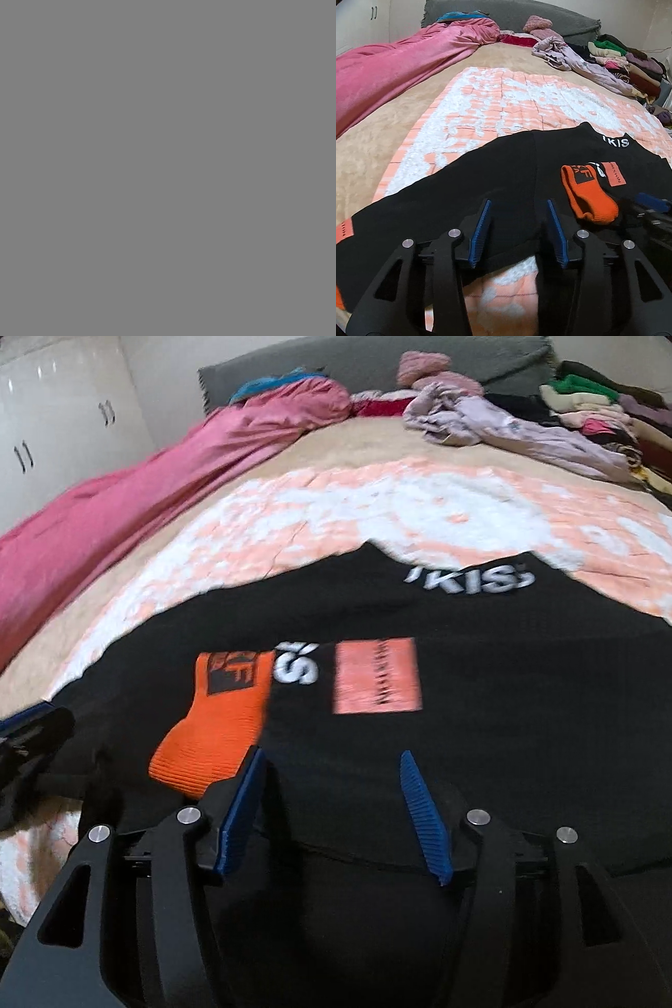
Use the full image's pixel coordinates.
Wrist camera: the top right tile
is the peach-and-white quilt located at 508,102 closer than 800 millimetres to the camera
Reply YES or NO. YES
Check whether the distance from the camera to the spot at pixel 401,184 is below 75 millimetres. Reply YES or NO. NO
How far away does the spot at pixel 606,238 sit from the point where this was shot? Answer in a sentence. The spot at pixel 606,238 sits about 147 millimetres away.
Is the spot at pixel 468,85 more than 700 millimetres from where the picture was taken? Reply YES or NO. NO
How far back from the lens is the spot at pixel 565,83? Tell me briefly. Depth: 476 millimetres.
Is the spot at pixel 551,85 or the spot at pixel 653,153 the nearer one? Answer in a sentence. The nearer one is the spot at pixel 653,153.
